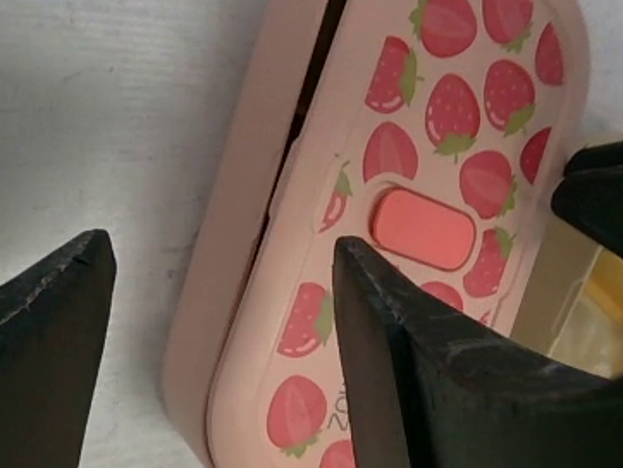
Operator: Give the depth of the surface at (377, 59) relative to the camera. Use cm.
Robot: 19.0cm
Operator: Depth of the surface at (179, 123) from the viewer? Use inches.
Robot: 8.5in
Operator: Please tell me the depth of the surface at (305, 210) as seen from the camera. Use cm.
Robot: 18.8cm
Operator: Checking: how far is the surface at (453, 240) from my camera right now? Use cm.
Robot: 22.1cm
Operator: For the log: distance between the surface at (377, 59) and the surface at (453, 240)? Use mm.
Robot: 65mm
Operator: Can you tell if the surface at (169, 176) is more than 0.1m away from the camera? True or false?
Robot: true
